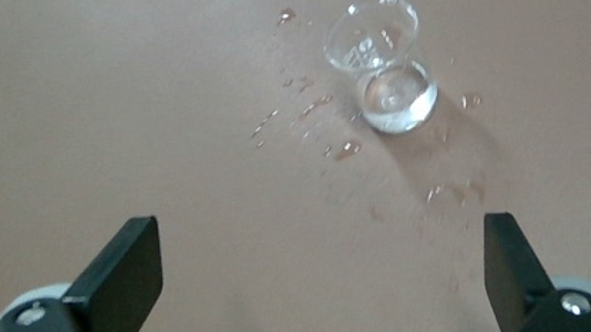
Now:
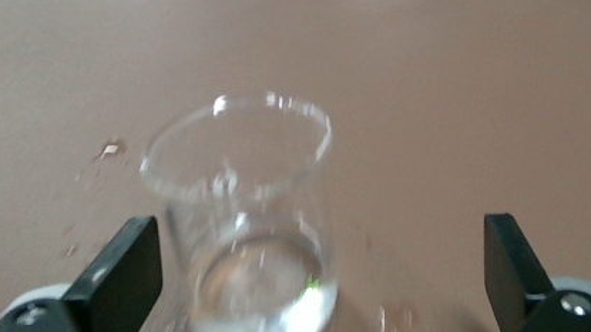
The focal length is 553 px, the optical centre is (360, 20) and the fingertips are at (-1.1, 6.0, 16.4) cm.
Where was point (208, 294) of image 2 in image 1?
[369, 99]
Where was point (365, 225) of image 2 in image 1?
[450, 52]
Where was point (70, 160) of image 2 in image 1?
[265, 26]
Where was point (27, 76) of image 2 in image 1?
out of view
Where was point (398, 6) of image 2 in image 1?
out of view
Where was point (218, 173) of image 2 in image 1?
[361, 41]
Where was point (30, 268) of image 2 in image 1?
[272, 93]
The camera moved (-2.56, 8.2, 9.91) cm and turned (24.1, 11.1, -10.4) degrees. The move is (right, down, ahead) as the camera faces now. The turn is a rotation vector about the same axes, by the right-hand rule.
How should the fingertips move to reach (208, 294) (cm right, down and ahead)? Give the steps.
Same point in image 1: (369, 99)
Lens distortion: small
Corrected for the turn = (369, 99) rotated by (-24.1, -11.1, 10.4) degrees = (210, 362)
Parallax in y = 362 - 294 = 68 px
Pixels from centre = 362 - 20 = 342 px
Depth = (focal length · move down - pixels from centre · move ahead) / parallax = (553 · 8.2 - 342 · 9.91) / 68 = (4534.6 - 3389.22) / 68 = 1145.38 / 68 = 16.8 cm
Right of the camera = (x - centre x) · depth / focal length = (208 - 360) · 16.8 / 553 = -4.6 cm
Down from the camera = (y - centre y) · depth / focal length = (294 - 20) · 16.8 / 553 = 8.3 cm
From the fingertips = (right, down, depth) - fingertips = (-4.6, 8.3, 16.8) - (-1.1, 6.0, 16.4) = (-3.5, 2.3, 0.4) cm
Between the fingers? no
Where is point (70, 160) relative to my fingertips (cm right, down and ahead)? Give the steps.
Same point in image 1: (265, 26)
Lens distortion: small
Corrected for the turn = (265, 26) rotated by (-24.1, -11.1, 10.4) degrees = (110, 250)
Parallax in y = 250 - 160 = 90 px
Pixels from centre = 250 - 20 = 230 px
Depth = (focal length · move down - pixels from centre · move ahead) / parallax = (553 · 8.2 - 230 · 9.91) / 90 = (4534.6 - 2279.3) / 90 = 2255.3 / 90 = 25.1 cm
Right of the camera ≈ -13.4 cm
Down from the camera ≈ 6.4 cm
From the fingertips = (right, down, depth) - fingertips = (-13.4, 6.4, 25.1) - (-1.1, 6.0, 16.4) = (-12.3, 0.4, 8.7) cm
Between the fingers? no
